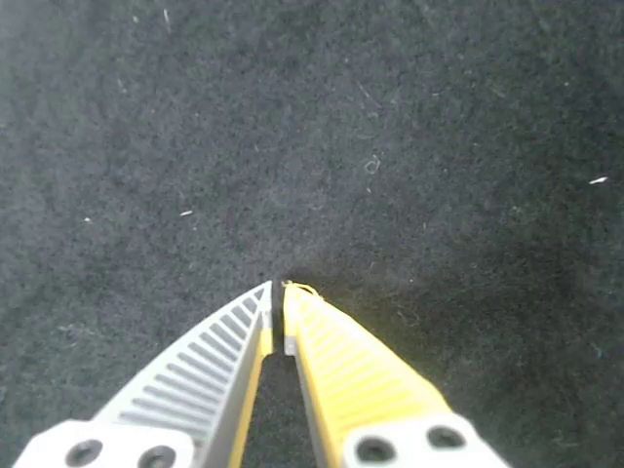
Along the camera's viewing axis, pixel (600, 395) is 14 cm out.
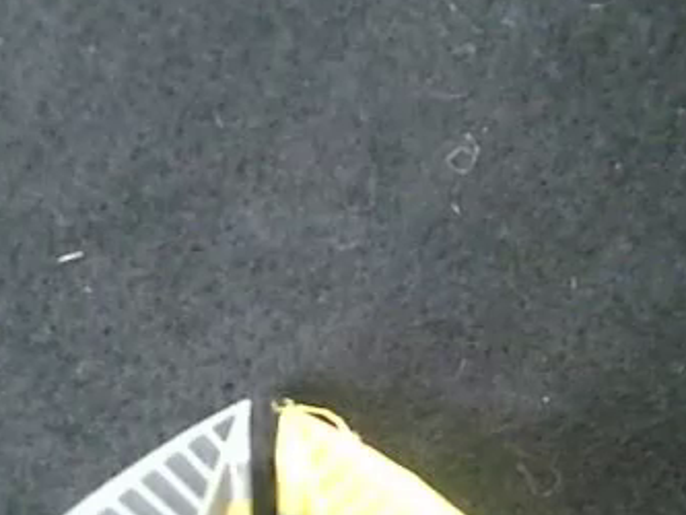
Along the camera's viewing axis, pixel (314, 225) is 13 cm out.
